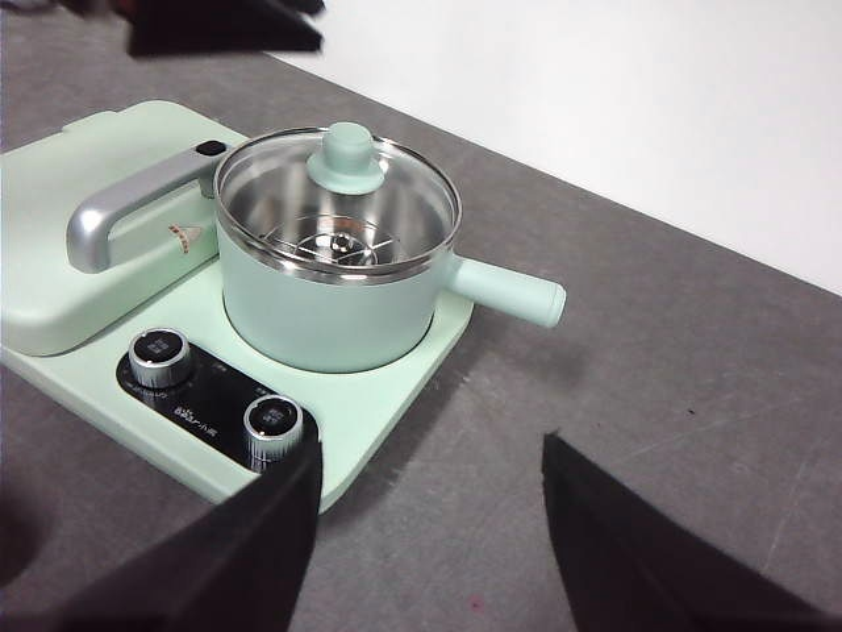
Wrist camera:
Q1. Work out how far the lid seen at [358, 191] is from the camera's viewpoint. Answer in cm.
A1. 36.1

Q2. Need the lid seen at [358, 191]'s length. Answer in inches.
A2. 6.0

